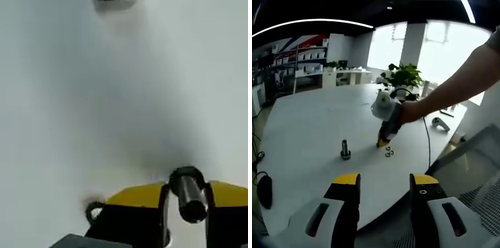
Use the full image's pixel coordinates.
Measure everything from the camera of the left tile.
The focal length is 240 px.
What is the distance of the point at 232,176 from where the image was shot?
12.2cm

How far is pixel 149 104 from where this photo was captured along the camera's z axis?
13.4 centimetres

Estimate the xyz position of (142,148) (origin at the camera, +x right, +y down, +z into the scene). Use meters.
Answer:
(0.010, 0.014, 0.133)

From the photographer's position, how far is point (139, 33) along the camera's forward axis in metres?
0.139

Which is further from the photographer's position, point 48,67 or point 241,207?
point 48,67

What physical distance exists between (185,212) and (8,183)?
123mm

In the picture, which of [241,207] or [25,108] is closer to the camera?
[241,207]

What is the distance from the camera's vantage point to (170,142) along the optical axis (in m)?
0.130

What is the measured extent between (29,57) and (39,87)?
0.081 ft

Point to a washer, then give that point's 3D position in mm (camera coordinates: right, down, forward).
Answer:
(186, 172), at (33, 28, 125)

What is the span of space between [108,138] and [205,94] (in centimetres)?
6.2

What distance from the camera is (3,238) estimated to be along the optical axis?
0.490 ft

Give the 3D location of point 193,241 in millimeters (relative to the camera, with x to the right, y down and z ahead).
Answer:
(37, 72, 124)

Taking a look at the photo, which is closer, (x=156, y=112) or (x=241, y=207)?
(x=241, y=207)

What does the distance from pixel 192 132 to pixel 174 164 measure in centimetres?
2.1

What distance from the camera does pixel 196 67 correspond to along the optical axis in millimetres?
130

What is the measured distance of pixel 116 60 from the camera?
0.140m

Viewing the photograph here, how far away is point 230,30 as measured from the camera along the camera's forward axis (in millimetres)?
127
